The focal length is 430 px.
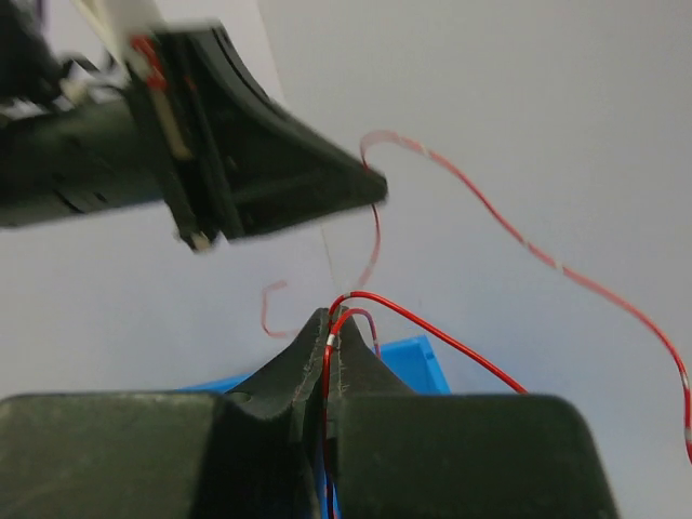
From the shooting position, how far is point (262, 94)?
0.210 m

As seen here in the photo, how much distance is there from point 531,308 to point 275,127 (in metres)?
0.259

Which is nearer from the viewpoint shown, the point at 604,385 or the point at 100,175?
the point at 100,175

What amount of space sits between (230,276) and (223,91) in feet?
1.438

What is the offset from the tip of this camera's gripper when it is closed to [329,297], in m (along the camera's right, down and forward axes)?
(-0.025, 0.038, 0.542)

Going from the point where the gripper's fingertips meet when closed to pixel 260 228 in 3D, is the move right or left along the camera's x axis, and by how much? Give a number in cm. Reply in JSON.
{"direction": "left", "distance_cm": 4.1}

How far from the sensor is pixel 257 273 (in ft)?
2.032

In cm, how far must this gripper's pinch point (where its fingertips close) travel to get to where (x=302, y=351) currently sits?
4.9

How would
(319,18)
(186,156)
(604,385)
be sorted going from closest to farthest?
(186,156) < (604,385) < (319,18)

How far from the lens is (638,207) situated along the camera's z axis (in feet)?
0.847

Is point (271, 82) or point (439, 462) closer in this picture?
point (439, 462)

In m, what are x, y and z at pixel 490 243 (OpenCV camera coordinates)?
(0.121, -0.016, 0.364)

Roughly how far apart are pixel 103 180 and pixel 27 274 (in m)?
0.374

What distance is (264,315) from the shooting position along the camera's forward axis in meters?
0.640

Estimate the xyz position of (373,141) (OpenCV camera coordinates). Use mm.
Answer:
(27, -127, 449)

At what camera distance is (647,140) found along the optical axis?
0.245m

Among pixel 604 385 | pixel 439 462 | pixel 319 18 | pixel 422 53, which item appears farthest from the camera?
pixel 319 18

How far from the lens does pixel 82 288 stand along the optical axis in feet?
1.673

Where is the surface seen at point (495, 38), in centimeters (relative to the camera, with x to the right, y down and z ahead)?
(10.6, -16.0, 30.3)

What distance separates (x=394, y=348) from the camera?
17.67 inches

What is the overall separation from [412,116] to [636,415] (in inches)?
11.61

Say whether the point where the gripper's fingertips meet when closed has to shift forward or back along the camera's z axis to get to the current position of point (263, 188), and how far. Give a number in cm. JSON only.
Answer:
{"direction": "forward", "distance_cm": 6.4}

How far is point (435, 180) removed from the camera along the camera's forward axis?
1.289 ft

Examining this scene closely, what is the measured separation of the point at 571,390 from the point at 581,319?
0.070m

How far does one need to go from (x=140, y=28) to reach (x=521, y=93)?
24.4cm

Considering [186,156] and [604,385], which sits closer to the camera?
[186,156]

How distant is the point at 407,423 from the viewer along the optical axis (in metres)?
0.032
